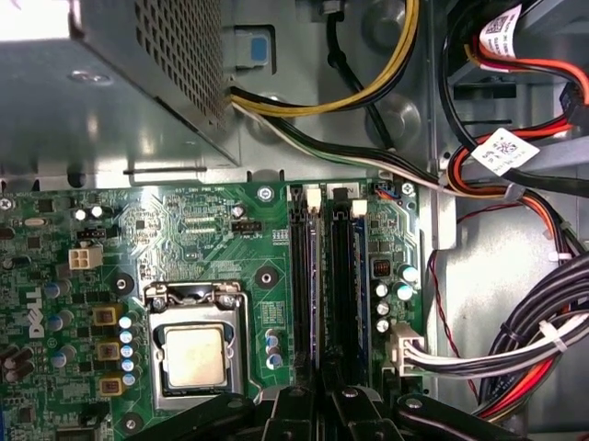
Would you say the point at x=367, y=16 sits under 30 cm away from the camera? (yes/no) yes
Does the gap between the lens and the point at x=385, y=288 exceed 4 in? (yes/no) yes
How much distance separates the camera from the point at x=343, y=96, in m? The point at x=343, y=96 is at a depth of 0.196 m.
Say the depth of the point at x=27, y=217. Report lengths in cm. The point at x=27, y=217 has a depth from the camera of 18.6 cm.
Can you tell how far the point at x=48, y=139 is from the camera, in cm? Seen from the camera, the point at x=48, y=139 lies at a depth of 10.5 cm.
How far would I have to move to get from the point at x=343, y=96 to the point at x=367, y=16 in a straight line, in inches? The distance separating the point at x=343, y=96 and the point at x=367, y=16 is roughly 1.7 in.
